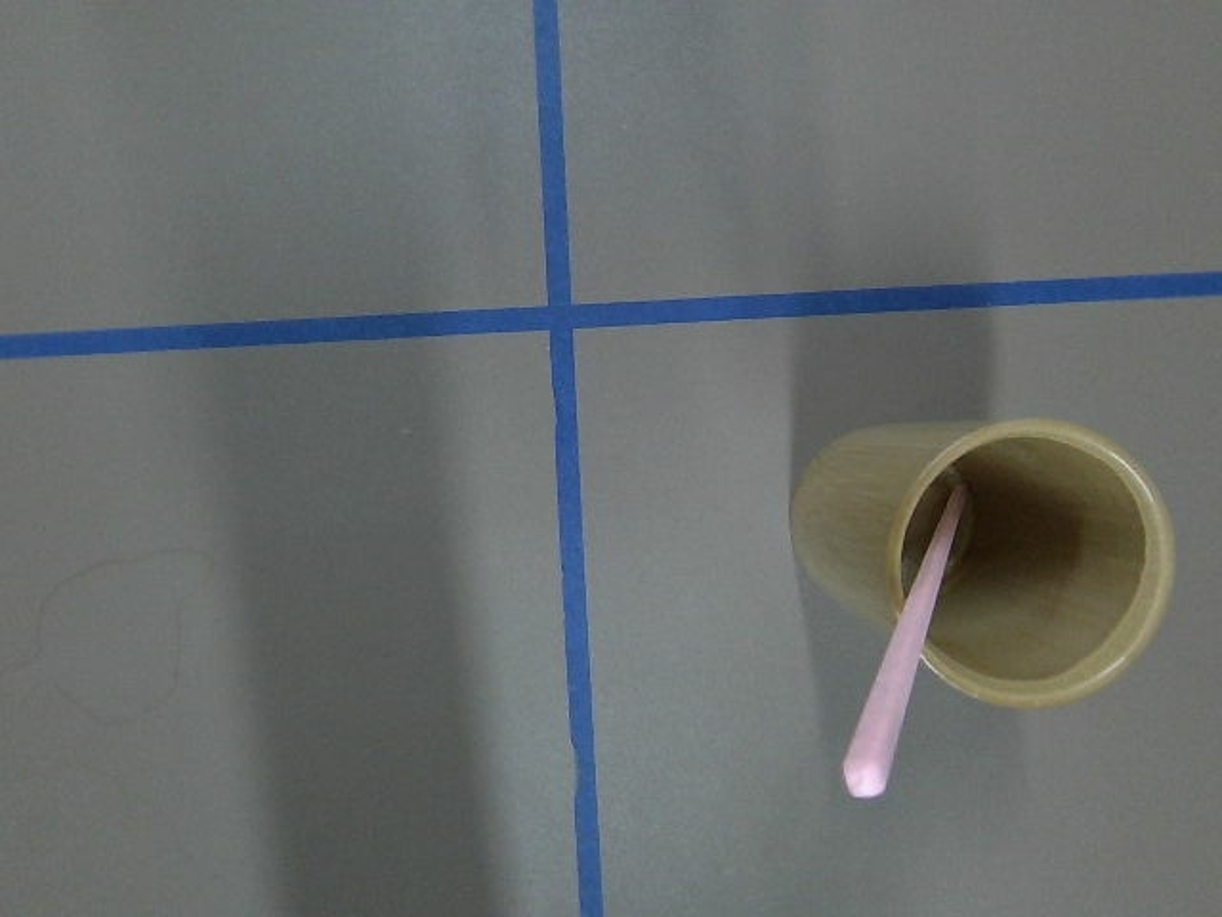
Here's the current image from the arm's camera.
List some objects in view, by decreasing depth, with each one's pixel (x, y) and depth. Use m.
1. beige cup: [1060, 572], 0.297 m
2. pink stick: [871, 751], 0.175 m

